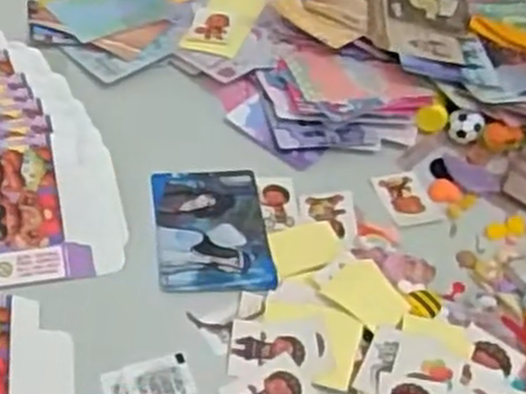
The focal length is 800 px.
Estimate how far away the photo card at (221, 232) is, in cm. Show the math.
Opposite edges: (155, 232), (267, 232)
Real size ≈ 6.4 cm
Size in the image = 267 − 155 = 112 px
Depth = focal length × real size ÷ size in the image = 800 × 6.4 ÷ 112 = 45.7 cm
